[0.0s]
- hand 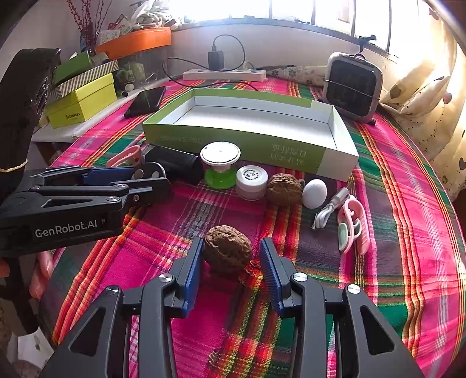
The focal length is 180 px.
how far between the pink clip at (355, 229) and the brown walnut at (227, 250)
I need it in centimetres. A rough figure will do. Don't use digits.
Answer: Eleven centimetres
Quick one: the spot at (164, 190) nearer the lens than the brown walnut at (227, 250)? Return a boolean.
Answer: False
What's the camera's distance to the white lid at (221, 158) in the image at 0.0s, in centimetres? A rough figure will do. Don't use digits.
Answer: Fifteen centimetres
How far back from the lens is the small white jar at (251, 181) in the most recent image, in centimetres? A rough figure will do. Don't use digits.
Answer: Fifteen centimetres
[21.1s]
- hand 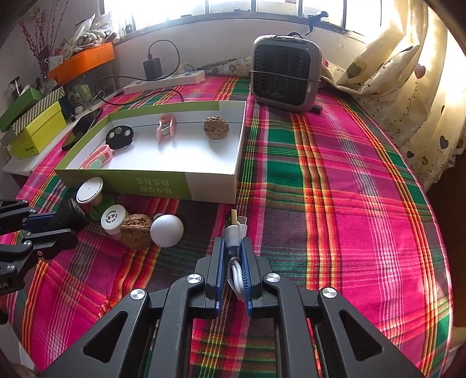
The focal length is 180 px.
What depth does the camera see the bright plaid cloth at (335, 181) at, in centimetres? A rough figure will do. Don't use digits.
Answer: Seventeen centimetres
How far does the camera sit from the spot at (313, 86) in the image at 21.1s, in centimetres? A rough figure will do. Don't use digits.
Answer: Twenty-three centimetres
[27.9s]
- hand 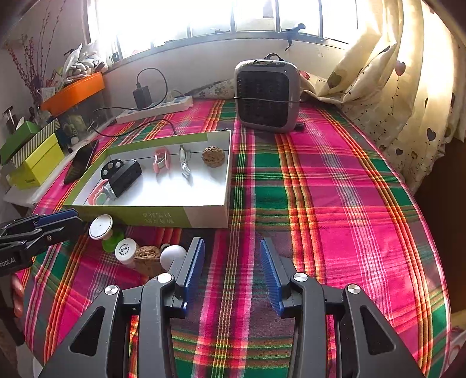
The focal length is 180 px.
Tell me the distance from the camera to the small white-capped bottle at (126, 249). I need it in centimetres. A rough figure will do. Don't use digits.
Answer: Fifteen centimetres
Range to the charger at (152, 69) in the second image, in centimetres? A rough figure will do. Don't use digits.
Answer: Forty-one centimetres
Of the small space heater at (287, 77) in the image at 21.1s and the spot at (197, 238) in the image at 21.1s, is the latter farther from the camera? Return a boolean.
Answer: False
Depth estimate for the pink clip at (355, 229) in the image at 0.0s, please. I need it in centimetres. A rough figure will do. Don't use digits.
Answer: Twelve centimetres
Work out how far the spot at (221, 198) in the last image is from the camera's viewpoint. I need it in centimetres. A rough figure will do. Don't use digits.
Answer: Twenty-one centimetres
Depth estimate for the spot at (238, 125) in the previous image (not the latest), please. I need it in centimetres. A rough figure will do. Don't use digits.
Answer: Twenty-four centimetres
